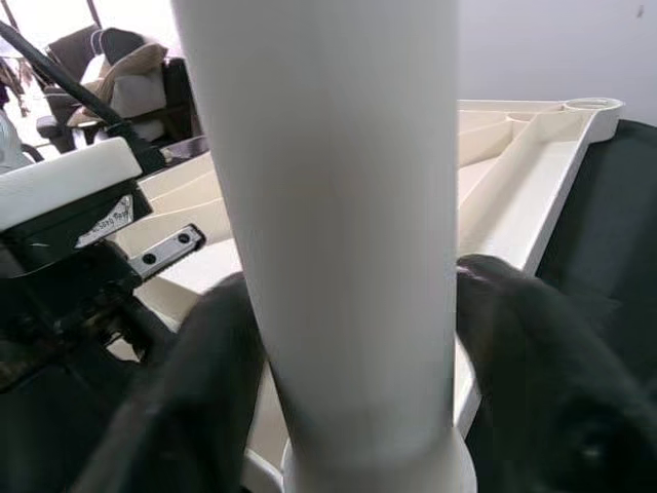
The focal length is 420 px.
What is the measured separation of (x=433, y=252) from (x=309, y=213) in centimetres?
2.0

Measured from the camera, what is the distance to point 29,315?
133 millimetres

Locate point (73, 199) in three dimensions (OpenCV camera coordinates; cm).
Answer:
(-7.7, -1.2, 12.3)

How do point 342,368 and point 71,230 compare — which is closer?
point 342,368

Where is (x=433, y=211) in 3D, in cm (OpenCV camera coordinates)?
(1.5, -0.4, 6.1)

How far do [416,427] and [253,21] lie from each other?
68mm

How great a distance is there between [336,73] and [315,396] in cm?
5.1

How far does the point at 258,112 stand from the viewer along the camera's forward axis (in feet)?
0.18

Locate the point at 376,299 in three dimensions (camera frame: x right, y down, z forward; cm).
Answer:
(0.7, 0.9, 6.2)

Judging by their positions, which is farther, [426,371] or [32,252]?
[32,252]

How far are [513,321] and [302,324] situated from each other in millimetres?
37

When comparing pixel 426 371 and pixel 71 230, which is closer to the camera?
pixel 426 371

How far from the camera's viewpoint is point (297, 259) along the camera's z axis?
0.06 metres

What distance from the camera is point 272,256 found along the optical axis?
6.1 centimetres

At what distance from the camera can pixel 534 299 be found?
7.0 cm

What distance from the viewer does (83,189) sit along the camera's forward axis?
0.12 meters

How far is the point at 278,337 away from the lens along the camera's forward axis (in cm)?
6.7

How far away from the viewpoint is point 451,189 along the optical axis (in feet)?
0.20

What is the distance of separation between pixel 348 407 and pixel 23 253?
0.10 meters

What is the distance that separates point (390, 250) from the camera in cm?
6.0
